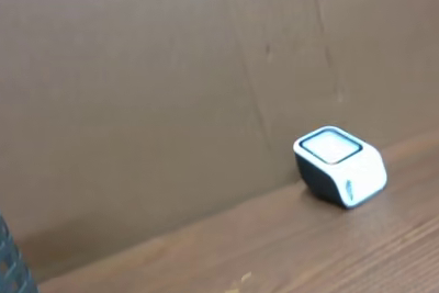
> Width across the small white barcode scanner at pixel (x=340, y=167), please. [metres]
0.121
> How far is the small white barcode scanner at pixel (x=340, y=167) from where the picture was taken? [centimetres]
50.3
